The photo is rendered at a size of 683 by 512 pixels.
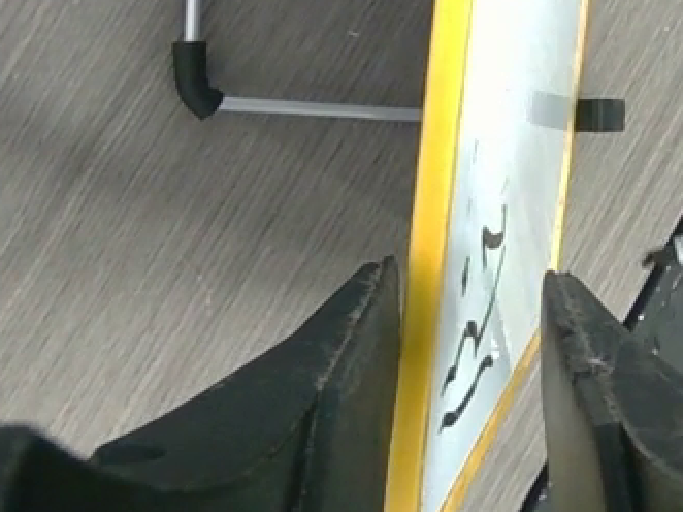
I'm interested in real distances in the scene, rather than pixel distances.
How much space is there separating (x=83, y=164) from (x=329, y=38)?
3.67 inches

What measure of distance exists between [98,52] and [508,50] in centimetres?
16.9

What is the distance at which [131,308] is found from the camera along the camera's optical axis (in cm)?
31.8

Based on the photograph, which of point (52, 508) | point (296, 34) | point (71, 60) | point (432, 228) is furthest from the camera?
point (296, 34)

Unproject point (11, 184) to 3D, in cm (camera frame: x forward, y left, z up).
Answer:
(29.7, 10.2, 2.3)

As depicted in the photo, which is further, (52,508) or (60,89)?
(60,89)

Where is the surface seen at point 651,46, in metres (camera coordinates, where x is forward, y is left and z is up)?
(0.366, -0.134, 0.090)

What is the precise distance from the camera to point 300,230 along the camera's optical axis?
33.1cm

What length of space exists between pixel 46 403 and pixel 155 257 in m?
0.058

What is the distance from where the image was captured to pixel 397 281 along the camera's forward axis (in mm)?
143

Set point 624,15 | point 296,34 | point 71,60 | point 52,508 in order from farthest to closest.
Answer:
1. point 624,15
2. point 296,34
3. point 71,60
4. point 52,508

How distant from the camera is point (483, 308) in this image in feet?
0.591

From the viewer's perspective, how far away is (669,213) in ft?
1.269

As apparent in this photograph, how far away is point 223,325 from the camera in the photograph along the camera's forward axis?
1.080ft

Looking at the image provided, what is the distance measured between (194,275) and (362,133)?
0.256ft

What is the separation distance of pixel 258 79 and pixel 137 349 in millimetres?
101

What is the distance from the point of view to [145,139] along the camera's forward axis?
30.7 centimetres

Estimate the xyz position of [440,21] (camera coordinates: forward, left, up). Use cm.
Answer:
(13.7, -1.6, 3.7)

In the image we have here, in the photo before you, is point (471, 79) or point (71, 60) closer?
point (471, 79)

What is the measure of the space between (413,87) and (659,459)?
27.9cm

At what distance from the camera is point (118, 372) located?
1.054 feet

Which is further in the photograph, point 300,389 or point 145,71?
point 145,71

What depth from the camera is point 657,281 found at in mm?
393
